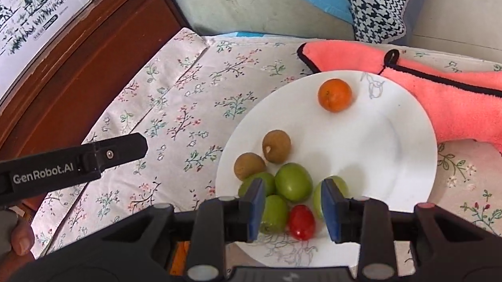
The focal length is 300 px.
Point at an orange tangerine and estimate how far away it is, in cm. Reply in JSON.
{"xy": [335, 95], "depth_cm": 27.4}
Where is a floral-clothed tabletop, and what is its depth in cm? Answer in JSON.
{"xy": [182, 102], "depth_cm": 40.9}
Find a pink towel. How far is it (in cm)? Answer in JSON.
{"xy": [494, 114], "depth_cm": 19.3}
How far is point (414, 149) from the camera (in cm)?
22.7
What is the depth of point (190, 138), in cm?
35.4
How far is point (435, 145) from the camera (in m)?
0.216
